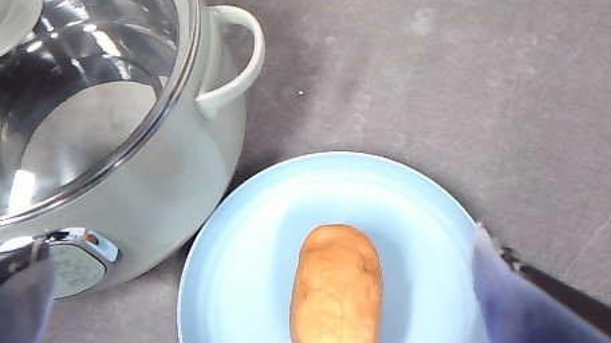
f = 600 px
Could you estimate how far the lid is from the camera, in inches? Roughly is fine. Answer: 19
What lateral offset separates the lid from the gripper's fingertips, in inches? Roughly is fine. Answer: 7 to the left
